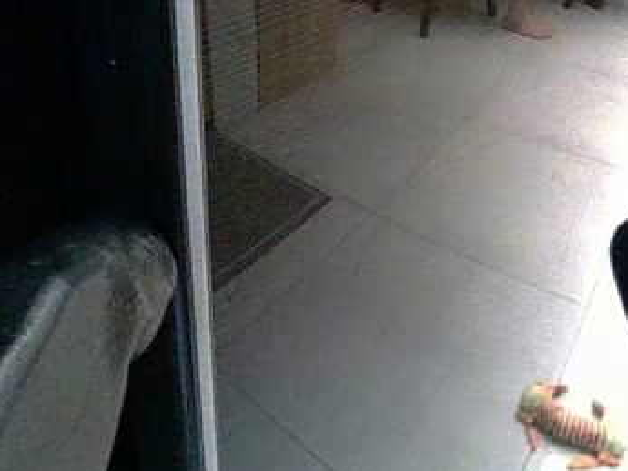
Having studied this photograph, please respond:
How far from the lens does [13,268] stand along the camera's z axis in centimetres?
7.7

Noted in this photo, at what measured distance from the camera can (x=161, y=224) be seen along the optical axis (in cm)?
10.6

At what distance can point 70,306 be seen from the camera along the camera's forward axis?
74mm

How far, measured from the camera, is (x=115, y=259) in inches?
3.36

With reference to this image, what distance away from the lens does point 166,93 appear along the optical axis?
0.309 feet

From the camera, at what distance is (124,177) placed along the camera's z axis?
10.3 cm

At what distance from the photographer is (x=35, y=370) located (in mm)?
67

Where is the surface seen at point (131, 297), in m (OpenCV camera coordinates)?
(-0.021, 0.007, 0.089)

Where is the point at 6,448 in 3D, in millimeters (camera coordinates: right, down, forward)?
(-25, 17, 63)

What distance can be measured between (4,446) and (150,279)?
3.4 cm

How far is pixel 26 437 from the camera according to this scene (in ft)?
0.21

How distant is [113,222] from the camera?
0.304 feet

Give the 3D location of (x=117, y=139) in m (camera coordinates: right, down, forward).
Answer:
(-0.026, -0.013, 0.100)
